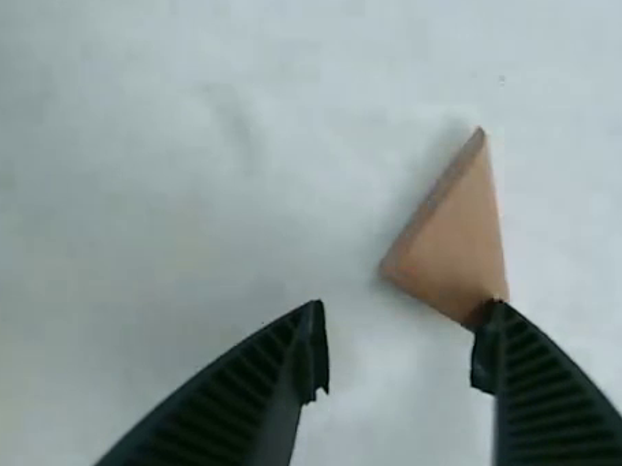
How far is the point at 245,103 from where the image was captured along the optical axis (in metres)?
0.13

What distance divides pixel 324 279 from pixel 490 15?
0.06 meters

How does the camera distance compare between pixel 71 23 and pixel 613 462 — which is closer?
pixel 613 462

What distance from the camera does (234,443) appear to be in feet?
0.30

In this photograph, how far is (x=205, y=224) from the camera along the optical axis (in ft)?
0.45

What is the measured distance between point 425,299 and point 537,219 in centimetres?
2.9

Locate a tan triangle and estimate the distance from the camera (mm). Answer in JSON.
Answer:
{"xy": [450, 237], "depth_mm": 121}

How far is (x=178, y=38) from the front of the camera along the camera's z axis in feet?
0.41

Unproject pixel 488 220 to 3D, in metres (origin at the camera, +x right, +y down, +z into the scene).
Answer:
(0.036, -0.002, 0.121)

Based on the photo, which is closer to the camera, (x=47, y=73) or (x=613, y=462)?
(x=613, y=462)

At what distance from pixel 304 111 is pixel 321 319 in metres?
0.04

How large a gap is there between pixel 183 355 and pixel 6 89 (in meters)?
0.07

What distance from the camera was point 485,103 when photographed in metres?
0.12

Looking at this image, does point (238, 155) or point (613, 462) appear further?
point (238, 155)

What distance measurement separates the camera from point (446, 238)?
4.78 inches

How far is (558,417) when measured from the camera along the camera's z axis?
91mm

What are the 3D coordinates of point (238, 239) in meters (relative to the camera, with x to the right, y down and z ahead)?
(-0.016, 0.001, 0.136)

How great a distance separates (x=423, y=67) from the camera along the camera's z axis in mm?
120
